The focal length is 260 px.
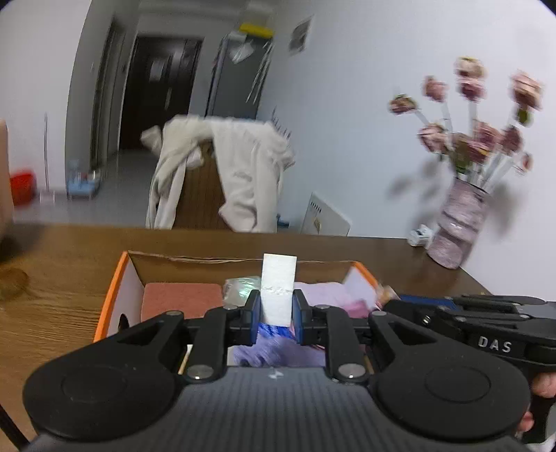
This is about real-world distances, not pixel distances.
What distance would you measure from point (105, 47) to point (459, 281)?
382.7 cm

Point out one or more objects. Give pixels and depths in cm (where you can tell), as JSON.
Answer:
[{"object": "orange-edged cardboard box", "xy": [111, 295], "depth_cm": 20.6}, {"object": "cream coat", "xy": [240, 174], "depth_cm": 96.4}, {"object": "reddish-brown cloth", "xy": [180, 299], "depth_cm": 28.0}, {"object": "wooden table", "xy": [59, 264], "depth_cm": 30.0}, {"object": "white folded tissue strip", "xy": [278, 281], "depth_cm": 15.0}, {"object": "clear plastic packet", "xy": [240, 287]}]

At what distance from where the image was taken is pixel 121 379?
0.159 feet

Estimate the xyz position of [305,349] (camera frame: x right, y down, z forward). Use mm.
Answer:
(28, 116, 238)

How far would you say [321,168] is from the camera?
1.44 metres

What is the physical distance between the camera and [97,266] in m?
0.33

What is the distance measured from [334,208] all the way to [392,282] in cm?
86.1

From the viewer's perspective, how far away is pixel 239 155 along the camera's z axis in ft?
3.12

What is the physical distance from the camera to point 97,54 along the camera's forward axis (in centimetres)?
181.6

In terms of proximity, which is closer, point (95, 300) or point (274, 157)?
point (95, 300)

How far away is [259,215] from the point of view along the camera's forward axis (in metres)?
1.00

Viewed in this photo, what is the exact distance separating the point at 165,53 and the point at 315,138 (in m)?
3.55

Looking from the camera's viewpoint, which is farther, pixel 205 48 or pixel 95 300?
pixel 205 48

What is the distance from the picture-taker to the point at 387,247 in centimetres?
63.8

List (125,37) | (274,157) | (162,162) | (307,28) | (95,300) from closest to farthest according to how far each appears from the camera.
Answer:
(95,300) < (162,162) < (274,157) < (307,28) < (125,37)

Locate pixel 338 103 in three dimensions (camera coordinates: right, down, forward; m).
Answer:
(0.336, -0.704, 1.269)

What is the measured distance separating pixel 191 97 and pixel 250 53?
1.88m

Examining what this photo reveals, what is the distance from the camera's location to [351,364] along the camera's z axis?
62 millimetres
